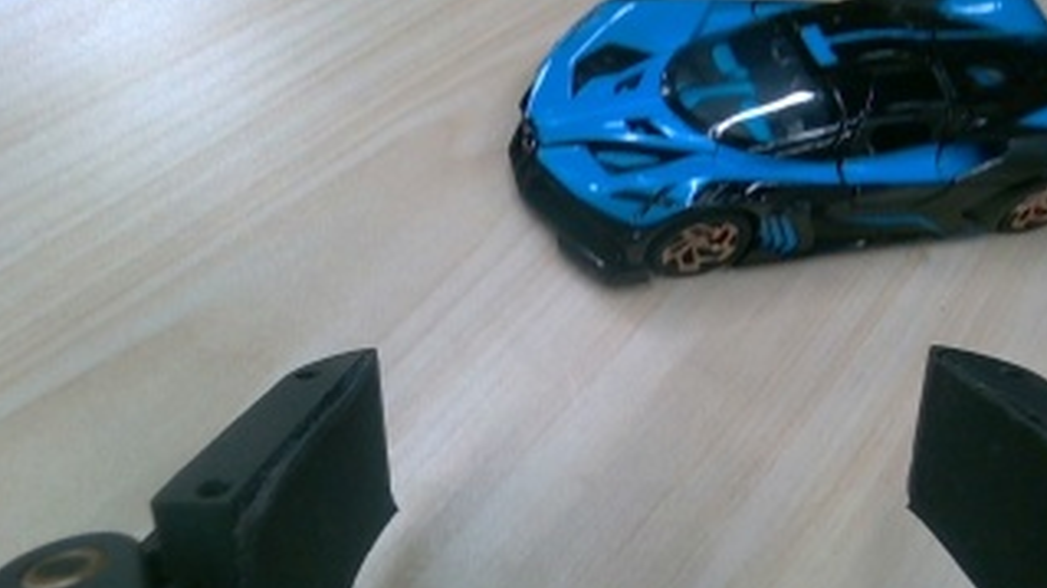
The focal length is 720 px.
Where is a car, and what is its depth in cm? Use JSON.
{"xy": [845, 106], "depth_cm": 14.9}
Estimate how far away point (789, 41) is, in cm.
15.6
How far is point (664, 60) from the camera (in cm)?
16.0
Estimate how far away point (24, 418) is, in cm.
12.6
